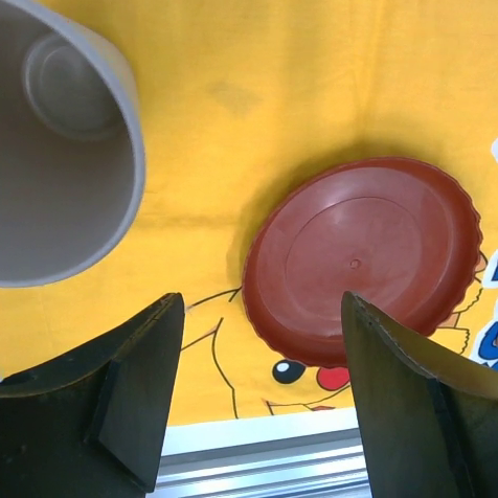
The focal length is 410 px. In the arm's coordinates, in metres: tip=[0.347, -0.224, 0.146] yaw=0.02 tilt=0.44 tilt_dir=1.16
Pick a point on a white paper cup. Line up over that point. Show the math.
White paper cup: at (30, 148)
Spot straight below the gripper: (224, 188)
Gap right in the picture ≈ -0.099 m
Gap up in the picture ≈ 0.038 m
Picture right, in the arm's axes = (cos(yaw), sin(yaw)) = (cos(0.02), sin(0.02)) = (1.000, 0.020)
Picture up, in the arm's axes = (-sin(yaw), cos(yaw)) = (-0.020, 1.000)
Move = gap right * picture right + gap up * picture up = -0.099 * (1.000, 0.020) + 0.038 * (-0.020, 1.000) = (-0.100, 0.036) m
New position = tip + move = (0.347, -0.224) + (-0.100, 0.036) = (0.247, -0.188) m
Distance to move = sqrt((-0.100)^2 + 0.036^2) = 0.106 m
Lined up already (within 0.02 m)? 0.106 >= 0.02, so no
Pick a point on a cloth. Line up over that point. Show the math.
Cloth: at (266, 92)
Spot straight below the gripper: (224, 188)
Gap right in the picture ≈ 0.026 m
Gap up in the picture ≈ 0.057 m
Picture right, in the arm's axes = (cos(yaw), sin(yaw)) = (cos(0.02), sin(0.02)) = (1.000, 0.020)
Picture up, in the arm's axes = (-sin(yaw), cos(yaw)) = (-0.020, 1.000)
Move = gap right * picture right + gap up * picture up = 0.026 * (1.000, 0.020) + 0.057 * (-0.020, 1.000) = (0.025, 0.058) m
New position = tip + move = (0.347, -0.224) + (0.025, 0.058) = (0.372, -0.166) m
Distance to move = sqrt(0.025^2 + 0.058^2) = 0.063 m
Lined up already (within 0.02 m)? 0.063 >= 0.02, so no
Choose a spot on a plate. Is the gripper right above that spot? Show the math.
Plate: at (382, 230)
Spot straight below the gripper: (224, 188)
Gap right in the picture ≈ 0.111 m
Gap up in the picture ≈ -0.039 m
Picture right, in the arm's axes = (cos(yaw), sin(yaw)) = (cos(0.02), sin(0.02)) = (1.000, 0.020)
Picture up, in the arm's axes = (-sin(yaw), cos(yaw)) = (-0.020, 1.000)
Move = gap right * picture right + gap up * picture up = 0.111 * (1.000, 0.020) + (-0.039) * (-0.020, 1.000) = (0.112, -0.037) m
New position = tip + move = (0.347, -0.224) + (0.112, -0.037) = (0.459, -0.261) m
Distance to move = sqrt(0.112^2 + (-0.037)^2) = 0.118 m
Lined up (within 0.02 m)? 0.118 >= 0.02, so no
